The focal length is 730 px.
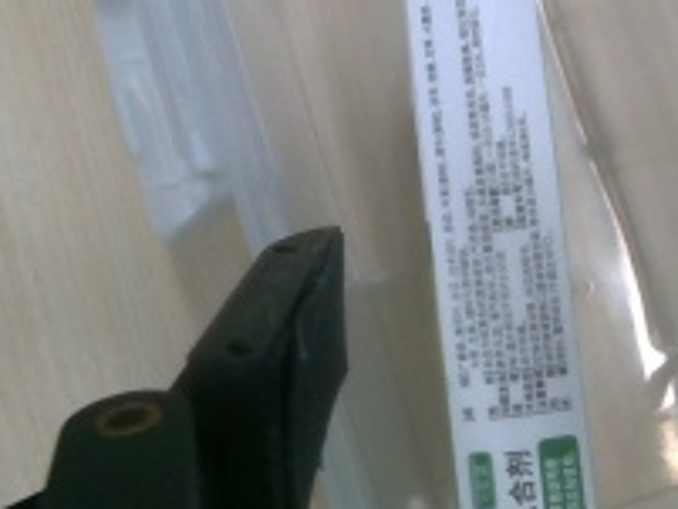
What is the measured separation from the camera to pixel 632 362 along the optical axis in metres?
0.231

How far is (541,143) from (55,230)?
178mm

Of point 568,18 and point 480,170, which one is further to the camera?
point 568,18

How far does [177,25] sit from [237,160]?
0.098 ft

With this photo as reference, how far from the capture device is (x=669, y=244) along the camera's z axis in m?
0.231

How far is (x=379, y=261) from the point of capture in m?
0.244

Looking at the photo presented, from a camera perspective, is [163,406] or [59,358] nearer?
[163,406]

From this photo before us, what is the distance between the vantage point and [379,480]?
9.57 inches

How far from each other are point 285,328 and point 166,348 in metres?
0.182

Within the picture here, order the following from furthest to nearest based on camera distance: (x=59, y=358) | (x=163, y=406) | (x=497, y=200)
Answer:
(x=59, y=358) → (x=497, y=200) → (x=163, y=406)

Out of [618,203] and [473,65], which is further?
[618,203]

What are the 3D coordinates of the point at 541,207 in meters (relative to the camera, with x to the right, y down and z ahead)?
(0.041, -0.010, 0.144)

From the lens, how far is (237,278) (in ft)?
0.823

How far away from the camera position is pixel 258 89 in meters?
0.252

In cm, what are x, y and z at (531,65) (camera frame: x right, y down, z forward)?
(3.9, -3.8, 14.4)

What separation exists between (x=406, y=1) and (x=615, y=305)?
5.26 inches

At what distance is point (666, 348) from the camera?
230 millimetres

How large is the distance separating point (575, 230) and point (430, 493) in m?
0.099

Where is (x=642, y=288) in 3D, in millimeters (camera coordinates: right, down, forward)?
(101, 11, 231)

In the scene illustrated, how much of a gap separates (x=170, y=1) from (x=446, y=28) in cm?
5.6

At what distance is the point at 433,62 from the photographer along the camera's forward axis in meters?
0.147

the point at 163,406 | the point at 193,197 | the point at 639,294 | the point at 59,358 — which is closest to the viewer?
the point at 163,406

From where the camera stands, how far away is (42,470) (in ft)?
0.847
